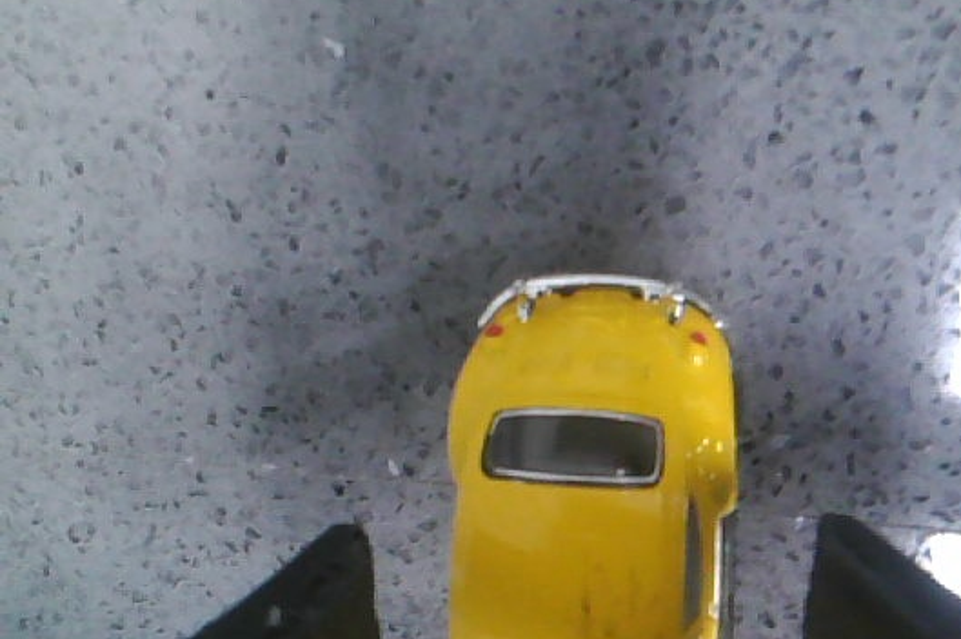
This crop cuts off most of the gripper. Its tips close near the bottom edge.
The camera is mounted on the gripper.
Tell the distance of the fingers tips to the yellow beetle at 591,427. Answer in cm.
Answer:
2.8
